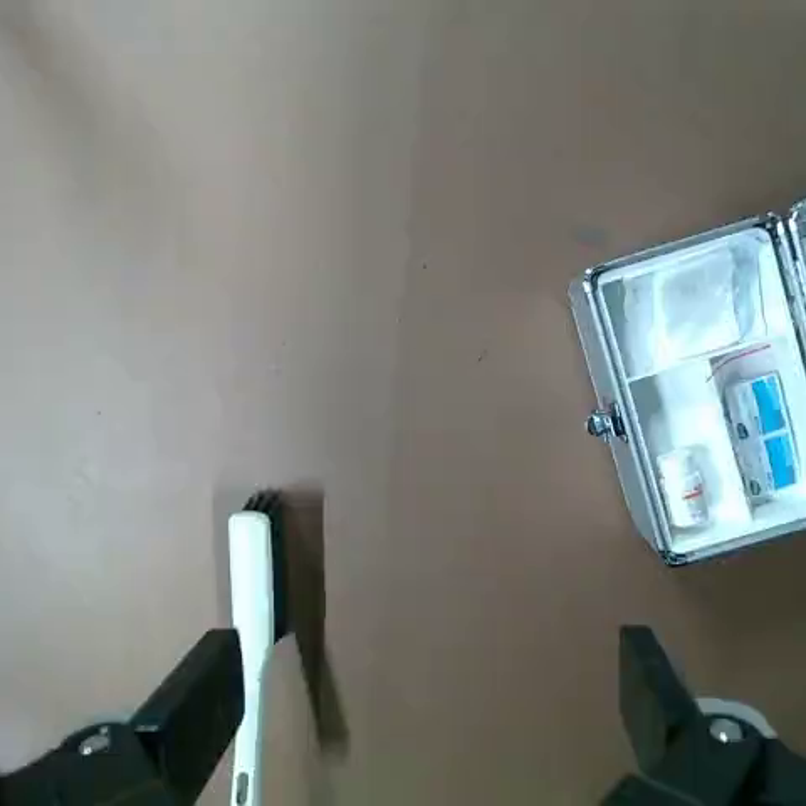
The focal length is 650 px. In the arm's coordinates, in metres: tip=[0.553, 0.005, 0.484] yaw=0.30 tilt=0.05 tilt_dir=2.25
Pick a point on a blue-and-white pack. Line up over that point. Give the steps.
Blue-and-white pack: at (764, 437)
Spot straight below the gripper: (475, 429)
Offset right in the picture ~ 0.238 m
Offset up in the picture ~ 0.002 m
Picture right, in the arm's axes = (cos(yaw), sin(yaw)) = (cos(0.30), sin(0.30)) = (0.955, 0.296)
Picture up, in the arm's axes = (-sin(yaw), cos(yaw)) = (-0.296, 0.955)
Move = offset right * picture right + offset up * picture up = 0.238 * (0.955, 0.296) + 0.002 * (-0.296, 0.955) = (0.227, 0.072) m
Goal = tip + move = (0.553, 0.005) + (0.227, 0.072) = (0.780, 0.077) m
Length of the move = sqrt(0.227**2 + 0.072**2) = 0.238 m
Already lined up (within 0.02 m)? 0.238 >= 0.02, so no
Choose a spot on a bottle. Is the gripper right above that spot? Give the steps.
Bottle: at (684, 487)
Spot straight below the gripper: (475, 429)
Offset right in the picture ~ 0.169 m
Offset up in the picture ~ -0.036 m
Picture right, in the arm's axes = (cos(yaw), sin(yaw)) = (cos(0.30), sin(0.30)) = (0.955, 0.296)
Picture up, in the arm's axes = (-sin(yaw), cos(yaw)) = (-0.296, 0.955)
Move = offset right * picture right + offset up * picture up = 0.169 * (0.955, 0.296) + (-0.036) * (-0.296, 0.955) = (0.172, 0.016) m
Goal = tip + move = (0.553, 0.005) + (0.172, 0.016) = (0.725, 0.021) m
Length of the move = sqrt(0.172**2 + 0.016**2) = 0.173 m
Lined up (within 0.02 m)? 0.173 >= 0.02, so no
